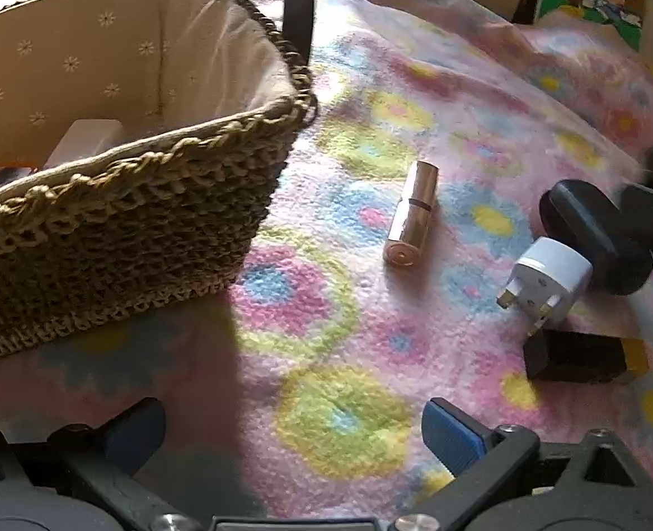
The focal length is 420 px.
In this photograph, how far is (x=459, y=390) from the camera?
0.574 ft

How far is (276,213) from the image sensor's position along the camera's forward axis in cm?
21.3

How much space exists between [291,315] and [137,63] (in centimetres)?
17.5

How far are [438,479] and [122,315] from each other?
0.144m

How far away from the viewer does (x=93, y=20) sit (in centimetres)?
18.0

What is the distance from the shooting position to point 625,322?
219 mm

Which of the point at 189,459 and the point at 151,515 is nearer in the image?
the point at 151,515

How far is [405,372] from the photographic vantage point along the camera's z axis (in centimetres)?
17.6

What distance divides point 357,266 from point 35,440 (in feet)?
0.548

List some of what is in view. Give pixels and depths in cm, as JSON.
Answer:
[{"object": "white block", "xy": [86, 139], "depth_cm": 18.3}, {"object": "woven basket", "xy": [68, 232], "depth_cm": 8.9}, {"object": "white plug adapter", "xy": [550, 282], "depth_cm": 18.4}, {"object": "black-and-gold tube", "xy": [578, 358], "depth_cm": 17.5}, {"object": "rounded black pouch", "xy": [595, 242], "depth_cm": 20.4}, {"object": "rose-gold lipstick", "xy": [410, 215], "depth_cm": 21.2}]

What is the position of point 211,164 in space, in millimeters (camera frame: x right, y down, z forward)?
(-28, -25, 98)

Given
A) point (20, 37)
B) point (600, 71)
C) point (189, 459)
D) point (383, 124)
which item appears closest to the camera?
point (189, 459)

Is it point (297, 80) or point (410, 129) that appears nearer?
point (297, 80)

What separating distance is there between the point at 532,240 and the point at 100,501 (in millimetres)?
260

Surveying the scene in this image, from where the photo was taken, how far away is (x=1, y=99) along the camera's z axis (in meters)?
0.175

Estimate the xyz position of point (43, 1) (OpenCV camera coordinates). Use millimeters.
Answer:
(-151, -153, 157)

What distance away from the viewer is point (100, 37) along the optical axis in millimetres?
189

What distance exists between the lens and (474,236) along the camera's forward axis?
23.4 centimetres
